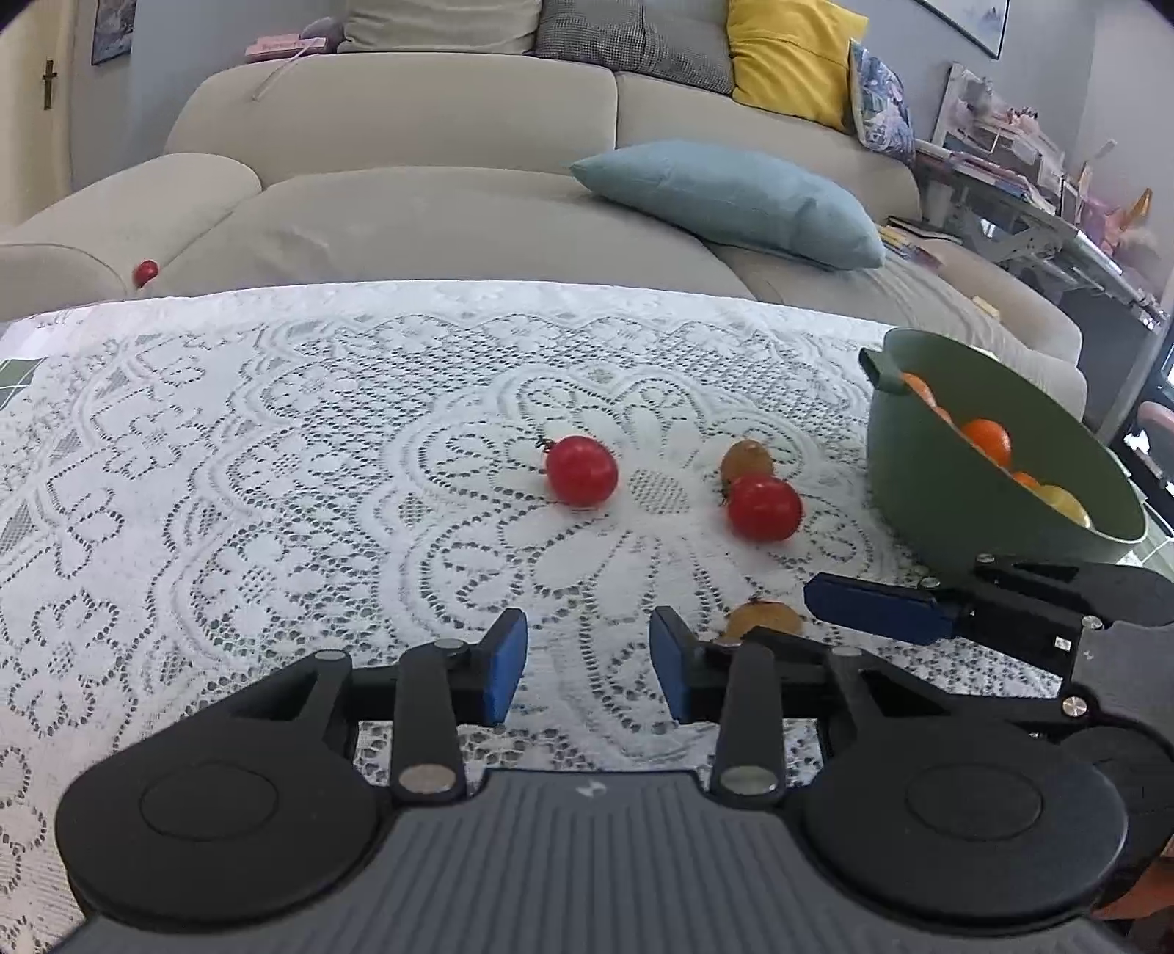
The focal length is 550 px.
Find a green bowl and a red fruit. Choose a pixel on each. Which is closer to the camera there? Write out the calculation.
Green bowl: at (947, 501), depth: about 20.9 cm
Red fruit: at (764, 505), depth: about 23.3 cm
Depths: 20.9 < 23.3
Closer to the camera: green bowl
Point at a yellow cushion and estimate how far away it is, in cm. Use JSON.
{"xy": [789, 48], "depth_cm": 98.3}
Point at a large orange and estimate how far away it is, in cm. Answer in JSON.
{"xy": [988, 435], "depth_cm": 27.5}
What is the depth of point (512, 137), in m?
0.95
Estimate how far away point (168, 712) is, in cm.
13.2
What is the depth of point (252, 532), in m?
0.20
